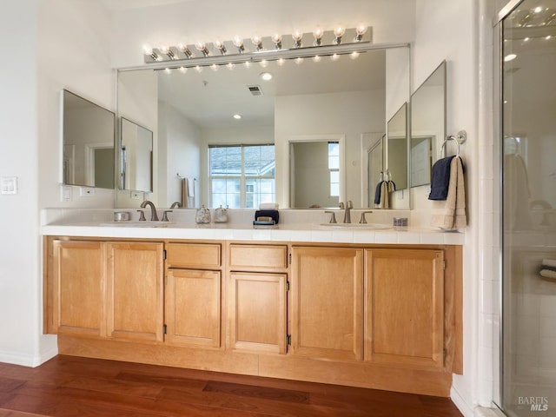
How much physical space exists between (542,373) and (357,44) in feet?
7.47

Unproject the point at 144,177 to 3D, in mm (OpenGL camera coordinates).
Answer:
(-1197, 277, -2480)

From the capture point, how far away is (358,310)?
1513mm

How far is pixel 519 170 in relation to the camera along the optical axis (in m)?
1.33

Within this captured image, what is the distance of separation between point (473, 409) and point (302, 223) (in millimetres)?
1405

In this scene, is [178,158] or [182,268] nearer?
[182,268]

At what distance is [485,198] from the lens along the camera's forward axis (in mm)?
1328

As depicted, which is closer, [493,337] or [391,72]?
[493,337]

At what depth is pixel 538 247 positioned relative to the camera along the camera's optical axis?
4.34 ft

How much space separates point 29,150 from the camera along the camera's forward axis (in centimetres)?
181

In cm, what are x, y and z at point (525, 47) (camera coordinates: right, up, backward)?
(117, 76, -131)

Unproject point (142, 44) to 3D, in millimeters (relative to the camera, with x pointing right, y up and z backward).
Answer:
(-1175, 1415, -2389)

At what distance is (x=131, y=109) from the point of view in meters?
2.50

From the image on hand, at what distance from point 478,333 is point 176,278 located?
5.40 feet

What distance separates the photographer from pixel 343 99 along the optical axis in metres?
2.17

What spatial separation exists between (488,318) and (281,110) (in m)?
1.88

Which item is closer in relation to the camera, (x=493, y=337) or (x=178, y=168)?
(x=493, y=337)

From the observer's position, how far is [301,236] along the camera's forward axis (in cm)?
154

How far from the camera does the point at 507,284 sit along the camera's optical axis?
4.39 feet

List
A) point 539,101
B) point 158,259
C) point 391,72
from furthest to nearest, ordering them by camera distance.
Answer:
point 391,72 > point 158,259 > point 539,101

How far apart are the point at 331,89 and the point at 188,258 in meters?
1.65

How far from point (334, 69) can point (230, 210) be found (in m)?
1.39

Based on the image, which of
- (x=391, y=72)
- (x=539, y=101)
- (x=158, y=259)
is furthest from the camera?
(x=391, y=72)
